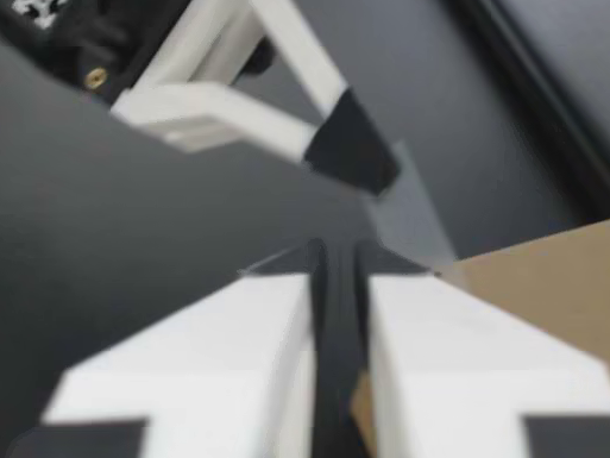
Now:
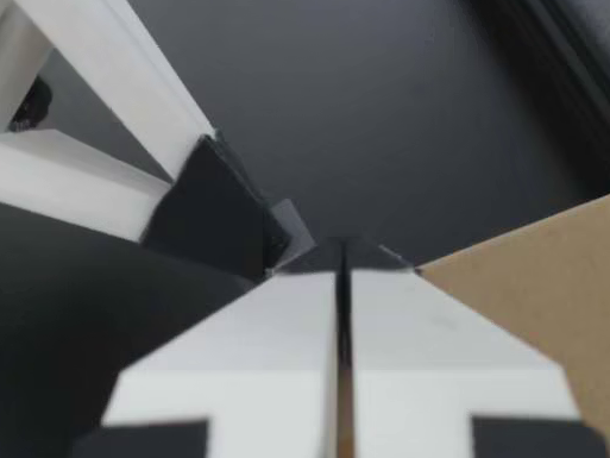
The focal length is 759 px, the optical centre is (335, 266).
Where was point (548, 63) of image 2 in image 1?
[575, 160]
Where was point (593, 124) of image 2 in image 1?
[608, 201]
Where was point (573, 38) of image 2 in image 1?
[592, 142]
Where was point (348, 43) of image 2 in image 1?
[430, 145]
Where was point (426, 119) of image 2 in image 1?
[486, 198]
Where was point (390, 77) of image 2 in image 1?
[460, 169]
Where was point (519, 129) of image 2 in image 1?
[554, 206]
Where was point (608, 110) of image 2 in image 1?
out of view
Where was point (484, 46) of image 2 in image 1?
[529, 149]
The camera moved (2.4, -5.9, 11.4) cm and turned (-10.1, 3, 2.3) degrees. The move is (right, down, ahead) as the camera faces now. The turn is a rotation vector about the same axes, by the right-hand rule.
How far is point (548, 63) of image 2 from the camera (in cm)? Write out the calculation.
Same point in image 1: (575, 160)
Lens distortion: small
Without the rotation = (575, 160) rotated by (10.1, -3, -2.3) degrees = (534, 12)
Shift in y = 12 - 63 = -51 px
Pixels from centre = 12 - 266 = -254 px
Depth = (focal length * move down - pixels from centre * move ahead) / shift = (759 * (-5.9) - (-254) * 11.4) / (-51) = (-4478.1 - (-2895.6)) / (-51) = -1582.5 / (-51) = 31.0 cm
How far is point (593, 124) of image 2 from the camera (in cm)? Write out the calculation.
Same point in image 1: (608, 201)
Lens distortion: small
Without the rotation = (608, 201) rotated by (10.1, -3, -2.3) degrees = (566, 55)
Shift in y = 55 - 124 = -69 px
Pixels from centre = 55 - 266 = -211 px
Depth = (focal length * move down - pixels from centre * move ahead) / shift = (759 * (-5.9) - (-211) * 11.4) / (-69) = (-4478.1 - (-2405.4)) / (-69) = -2072.7 / (-69) = 30.0 cm
